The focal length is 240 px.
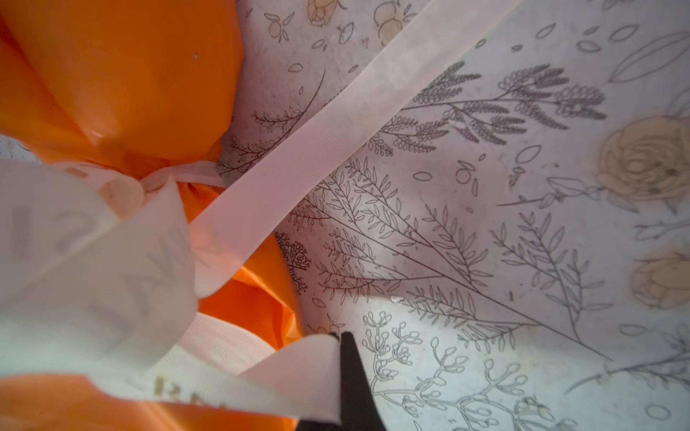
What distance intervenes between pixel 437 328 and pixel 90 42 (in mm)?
173

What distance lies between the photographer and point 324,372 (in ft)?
0.23

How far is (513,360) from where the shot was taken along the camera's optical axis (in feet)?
0.35

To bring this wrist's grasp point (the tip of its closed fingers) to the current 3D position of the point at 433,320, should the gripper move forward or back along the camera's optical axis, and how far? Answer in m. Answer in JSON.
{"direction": "forward", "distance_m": 0.024}

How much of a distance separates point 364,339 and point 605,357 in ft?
0.33

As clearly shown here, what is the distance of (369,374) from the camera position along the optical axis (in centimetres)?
13.7

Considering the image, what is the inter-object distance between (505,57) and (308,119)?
0.09 metres

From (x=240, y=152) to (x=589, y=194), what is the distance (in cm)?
16.9

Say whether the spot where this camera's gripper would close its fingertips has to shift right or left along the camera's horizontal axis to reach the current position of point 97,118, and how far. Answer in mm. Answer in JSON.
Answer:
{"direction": "left", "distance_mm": 89}

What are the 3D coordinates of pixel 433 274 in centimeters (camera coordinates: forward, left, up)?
(11.5, -4.4, -2.9)

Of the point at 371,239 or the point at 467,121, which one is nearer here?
the point at 467,121

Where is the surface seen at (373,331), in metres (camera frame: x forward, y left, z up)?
(0.132, -0.018, -0.062)

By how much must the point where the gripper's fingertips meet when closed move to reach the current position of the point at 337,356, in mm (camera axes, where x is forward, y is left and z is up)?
(-16, 0, 6)

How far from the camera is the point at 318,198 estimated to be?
134 millimetres

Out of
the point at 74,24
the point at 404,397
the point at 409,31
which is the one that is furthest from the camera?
the point at 404,397

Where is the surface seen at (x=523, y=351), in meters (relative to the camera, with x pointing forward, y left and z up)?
(0.104, -0.079, -0.057)

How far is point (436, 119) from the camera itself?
10.5 cm

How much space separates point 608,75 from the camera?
3.25 inches

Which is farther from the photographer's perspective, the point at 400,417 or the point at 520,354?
the point at 400,417

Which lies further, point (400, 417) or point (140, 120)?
point (400, 417)

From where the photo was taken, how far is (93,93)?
8.6 cm

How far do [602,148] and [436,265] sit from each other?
7.2 cm

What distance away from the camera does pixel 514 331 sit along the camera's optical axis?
10.5 cm

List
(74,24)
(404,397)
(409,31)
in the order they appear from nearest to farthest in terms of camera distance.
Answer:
(74,24) → (409,31) → (404,397)

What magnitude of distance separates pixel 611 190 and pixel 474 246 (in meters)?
0.05

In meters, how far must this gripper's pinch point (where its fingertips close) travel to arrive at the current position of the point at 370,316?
0.04

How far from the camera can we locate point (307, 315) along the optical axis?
0.15m
